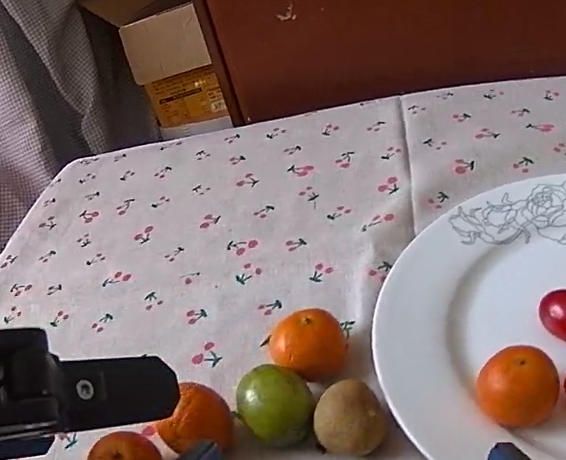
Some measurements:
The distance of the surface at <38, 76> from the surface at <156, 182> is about 27 centimetres.
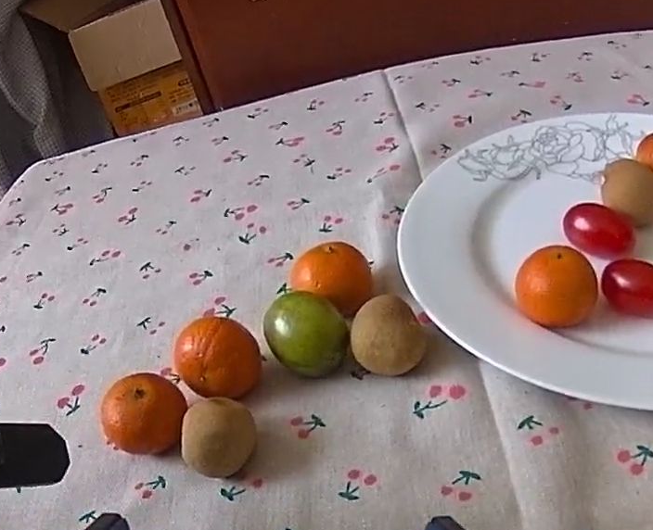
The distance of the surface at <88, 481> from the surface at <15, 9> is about 55 centimetres.
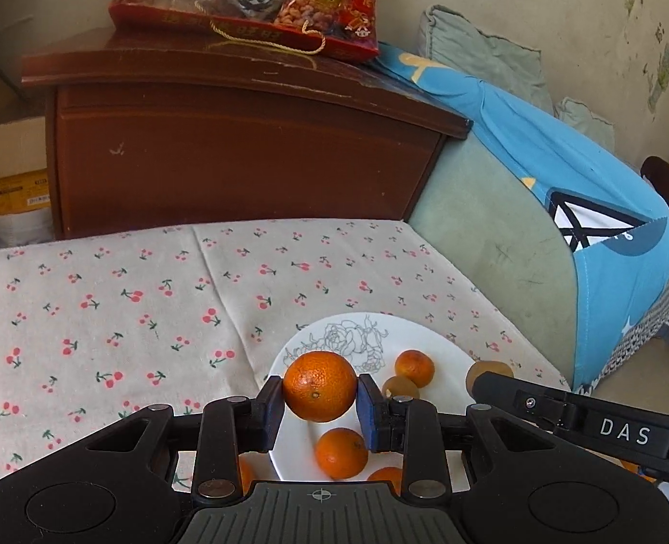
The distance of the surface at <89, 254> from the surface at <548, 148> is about 46 centimetres.
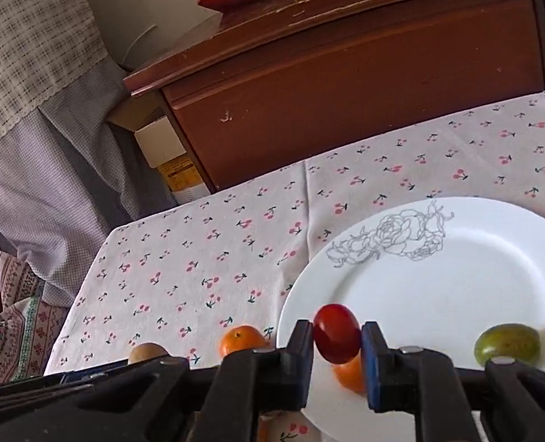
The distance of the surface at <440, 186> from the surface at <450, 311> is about 14 centimetres.
